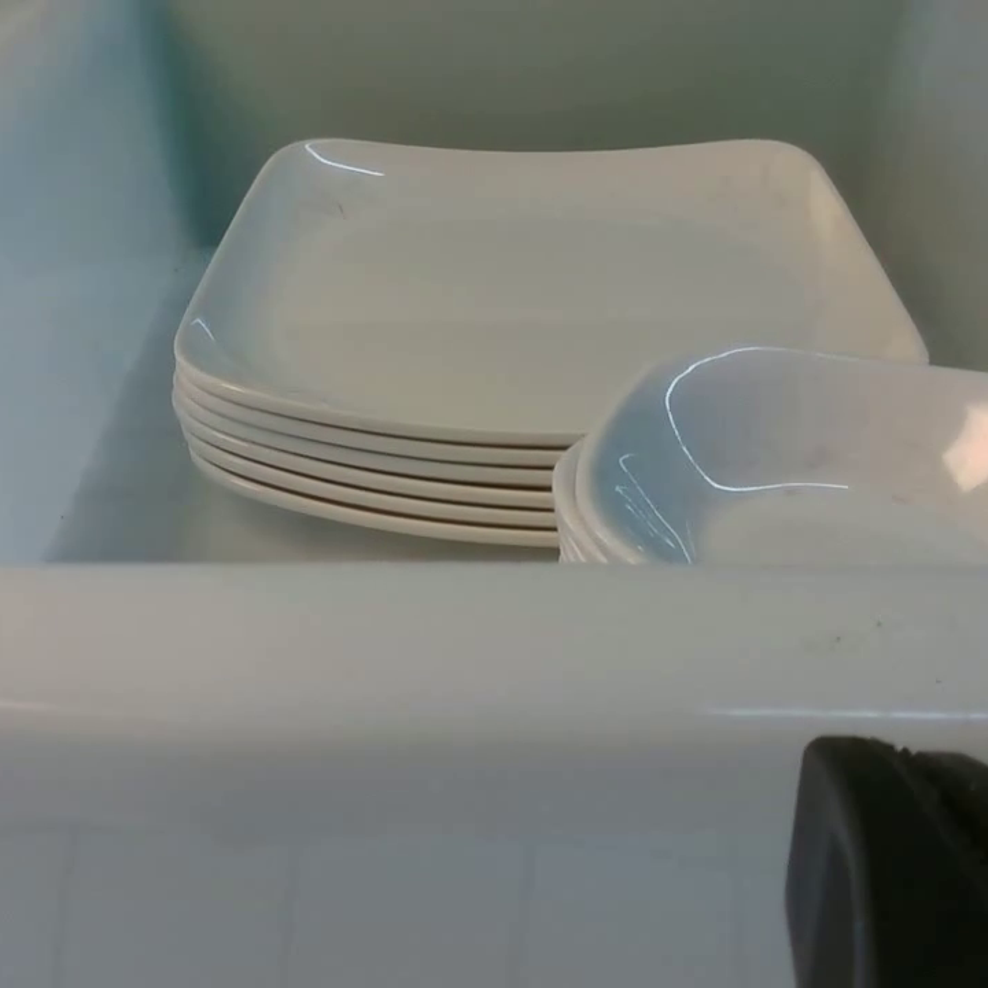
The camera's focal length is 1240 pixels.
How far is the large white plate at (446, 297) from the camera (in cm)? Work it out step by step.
Real size ≈ 23.9 cm
Opposite edges: (198, 292), (895, 294)
Apparent size = √((895 − 198)² + (294 − 292)²) = 697 px
Distance = focal length × real size ÷ apparent size = 1240 × 23.9 ÷ 697 = 42.5 cm
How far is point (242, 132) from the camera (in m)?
0.560
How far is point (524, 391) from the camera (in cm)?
41.4
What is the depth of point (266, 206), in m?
0.502
